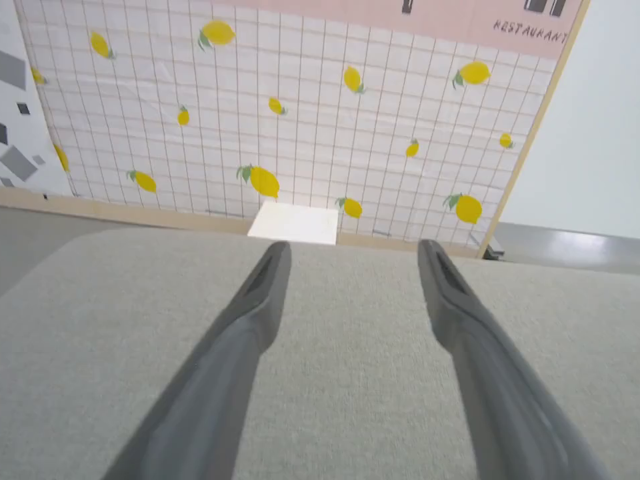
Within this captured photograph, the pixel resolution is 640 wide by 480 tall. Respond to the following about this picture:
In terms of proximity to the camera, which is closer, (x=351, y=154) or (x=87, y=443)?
(x=87, y=443)

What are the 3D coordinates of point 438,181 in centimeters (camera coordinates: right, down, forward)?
(32.1, -16.2, 86.1)

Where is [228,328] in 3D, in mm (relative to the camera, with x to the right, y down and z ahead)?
(-21, 20, 78)

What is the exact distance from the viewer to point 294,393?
258mm

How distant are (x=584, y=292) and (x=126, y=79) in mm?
995

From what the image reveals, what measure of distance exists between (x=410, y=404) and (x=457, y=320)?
0.708 feet

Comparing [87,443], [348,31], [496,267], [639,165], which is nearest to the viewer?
[87,443]

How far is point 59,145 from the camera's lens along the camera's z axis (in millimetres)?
884

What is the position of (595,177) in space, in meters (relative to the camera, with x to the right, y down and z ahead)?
(0.915, -0.207, 1.000)

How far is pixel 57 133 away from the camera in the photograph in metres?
0.862

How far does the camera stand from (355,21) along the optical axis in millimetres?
670

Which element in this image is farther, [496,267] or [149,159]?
[149,159]

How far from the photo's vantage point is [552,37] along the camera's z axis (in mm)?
652

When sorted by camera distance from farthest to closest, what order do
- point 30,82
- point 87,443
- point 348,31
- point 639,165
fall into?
point 639,165
point 30,82
point 348,31
point 87,443

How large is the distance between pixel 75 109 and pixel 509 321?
103.7cm

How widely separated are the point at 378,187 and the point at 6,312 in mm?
761

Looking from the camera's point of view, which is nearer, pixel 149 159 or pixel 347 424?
pixel 347 424

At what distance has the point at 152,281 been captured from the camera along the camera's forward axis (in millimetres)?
354

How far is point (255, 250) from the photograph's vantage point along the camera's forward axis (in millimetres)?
418

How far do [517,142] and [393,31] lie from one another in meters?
0.413

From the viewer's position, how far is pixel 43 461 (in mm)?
211

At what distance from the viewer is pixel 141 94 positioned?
79.0 cm

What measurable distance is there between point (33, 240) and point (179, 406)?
117.4 centimetres
